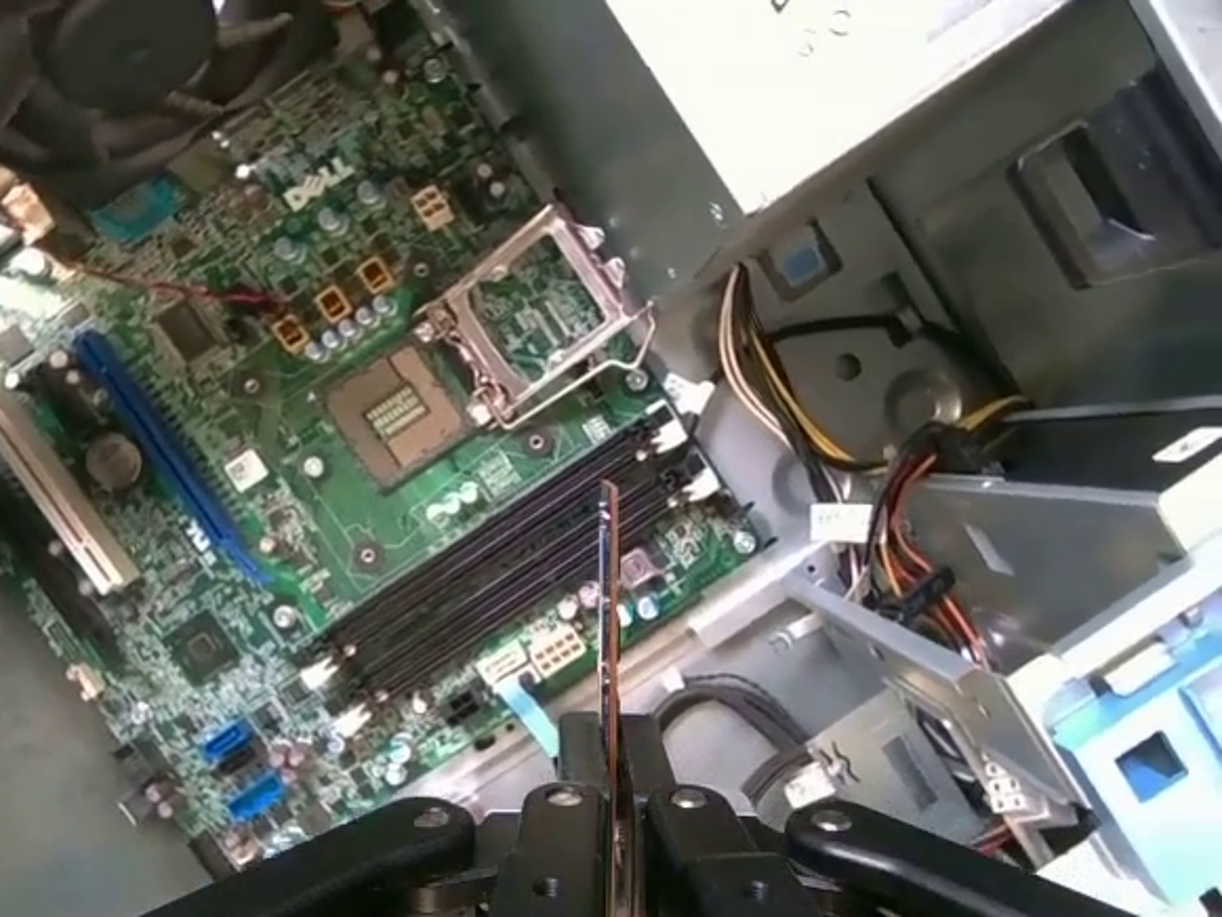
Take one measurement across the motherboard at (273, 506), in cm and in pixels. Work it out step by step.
True size ≈ 24.5 cm
Endpoints: (60, 655), (610, 272)
Size in pixels = sqrt((610 - 60)^2 + (655 - 272)^2) = 670 px
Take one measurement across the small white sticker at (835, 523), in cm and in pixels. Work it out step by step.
True size ≈ 1.9 cm
Endpoints: (810, 523), (869, 523)
Size in pixels = 869 - 810 = 59 px
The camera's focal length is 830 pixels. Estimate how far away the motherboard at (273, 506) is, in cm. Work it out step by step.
Distance = focal length * true size / size in pixels = 830 * 24.5 / 670 = 30.4 cm
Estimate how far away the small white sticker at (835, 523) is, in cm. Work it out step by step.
Distance = focal length * true size / size in pixels = 830 * 1.9 / 59 = 26.7 cm
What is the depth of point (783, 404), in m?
0.30
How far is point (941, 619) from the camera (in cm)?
29.5
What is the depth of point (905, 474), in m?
0.27
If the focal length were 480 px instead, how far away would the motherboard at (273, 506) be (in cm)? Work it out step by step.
Distance = focal length * true size / size in pixels = 480 * 24.5 / 670 = 17.6 cm
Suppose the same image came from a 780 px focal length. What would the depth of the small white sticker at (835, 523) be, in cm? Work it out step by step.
Distance = focal length * true size / size in pixels = 780 * 1.9 / 59 = 25.1 cm
